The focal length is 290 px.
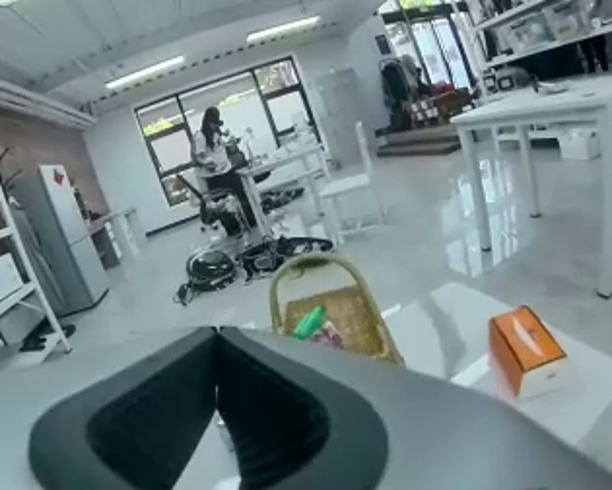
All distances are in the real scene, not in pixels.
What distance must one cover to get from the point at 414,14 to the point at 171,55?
14.915ft

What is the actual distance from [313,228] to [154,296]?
162.4cm

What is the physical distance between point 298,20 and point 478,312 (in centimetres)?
436.7

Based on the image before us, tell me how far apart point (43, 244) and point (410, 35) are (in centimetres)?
648.2

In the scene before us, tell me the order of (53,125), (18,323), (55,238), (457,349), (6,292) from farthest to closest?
(53,125) > (55,238) > (18,323) > (6,292) > (457,349)

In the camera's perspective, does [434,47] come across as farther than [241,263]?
Yes

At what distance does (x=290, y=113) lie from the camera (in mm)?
4489

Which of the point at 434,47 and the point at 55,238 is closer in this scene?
the point at 55,238

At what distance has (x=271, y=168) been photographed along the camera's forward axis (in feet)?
7.911

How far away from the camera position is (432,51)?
16.085 feet

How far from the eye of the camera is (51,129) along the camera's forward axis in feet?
9.894

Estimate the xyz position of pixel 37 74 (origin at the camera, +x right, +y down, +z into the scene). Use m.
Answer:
(-3.209, -2.030, 2.211)

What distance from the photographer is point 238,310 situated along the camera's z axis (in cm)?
183.1

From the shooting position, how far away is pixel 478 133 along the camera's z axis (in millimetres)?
4044

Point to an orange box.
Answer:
[527,350]

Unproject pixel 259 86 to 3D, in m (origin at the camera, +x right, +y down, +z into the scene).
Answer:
(-0.653, -2.521, 4.229)

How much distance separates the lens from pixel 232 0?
2799 millimetres

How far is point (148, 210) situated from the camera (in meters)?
4.267
